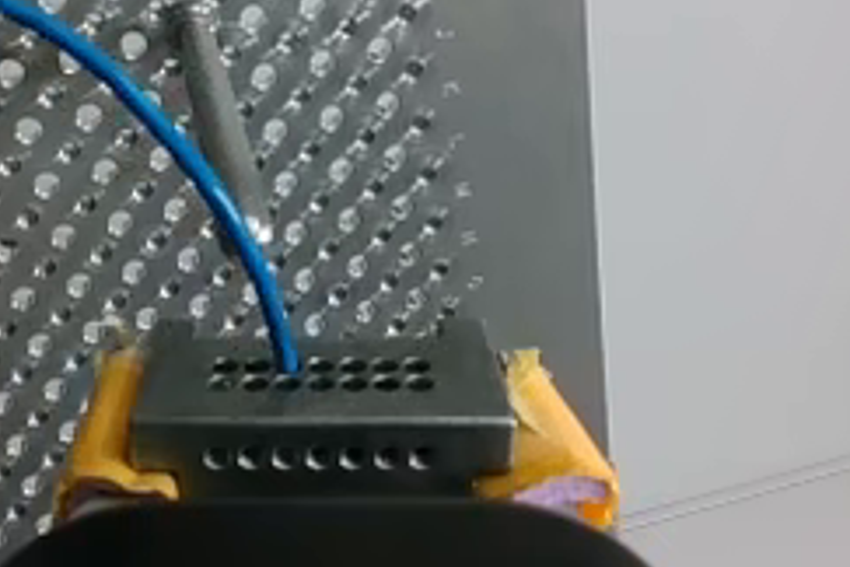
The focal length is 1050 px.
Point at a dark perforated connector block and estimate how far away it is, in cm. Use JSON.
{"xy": [386, 425], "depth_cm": 11.2}
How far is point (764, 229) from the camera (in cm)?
122.7
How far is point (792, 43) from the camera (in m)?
1.120
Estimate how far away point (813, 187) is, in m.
1.210
